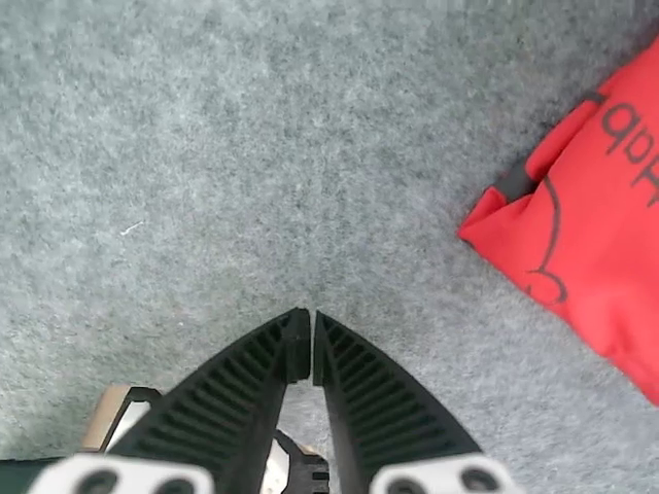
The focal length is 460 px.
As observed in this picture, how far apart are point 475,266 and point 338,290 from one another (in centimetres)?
6.7

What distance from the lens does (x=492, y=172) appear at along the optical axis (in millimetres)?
204

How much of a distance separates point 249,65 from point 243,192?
5.4 centimetres

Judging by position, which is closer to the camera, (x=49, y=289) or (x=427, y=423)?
(x=427, y=423)

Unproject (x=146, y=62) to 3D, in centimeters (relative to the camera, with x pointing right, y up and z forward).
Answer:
(-7.8, 7.5, 18.8)

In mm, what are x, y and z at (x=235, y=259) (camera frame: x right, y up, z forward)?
(-50, -6, 223)

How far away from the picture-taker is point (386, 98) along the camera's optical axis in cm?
19.2

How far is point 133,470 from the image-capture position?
0.071 m

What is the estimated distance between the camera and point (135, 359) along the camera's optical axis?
0.818 feet

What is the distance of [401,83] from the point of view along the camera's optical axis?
189mm

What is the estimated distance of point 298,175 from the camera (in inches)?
8.11

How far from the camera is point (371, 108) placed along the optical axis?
0.635 feet

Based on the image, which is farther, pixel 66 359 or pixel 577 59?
pixel 66 359

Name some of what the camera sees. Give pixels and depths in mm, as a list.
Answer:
- red shirt (587, 227): 186 mm

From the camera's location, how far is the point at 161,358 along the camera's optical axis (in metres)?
0.248

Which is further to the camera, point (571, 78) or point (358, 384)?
point (571, 78)

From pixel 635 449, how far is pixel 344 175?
0.237 metres

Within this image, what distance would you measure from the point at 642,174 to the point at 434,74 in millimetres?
90
